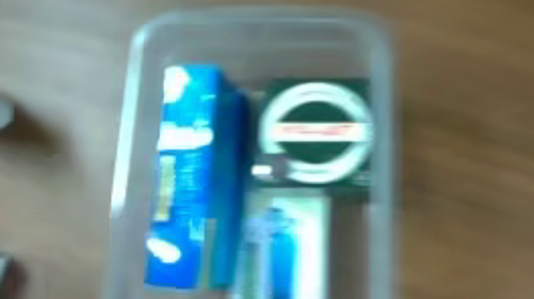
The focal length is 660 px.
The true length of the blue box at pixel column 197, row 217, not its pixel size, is 11.1 centimeters.
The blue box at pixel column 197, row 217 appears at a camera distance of 32.2 centimeters.
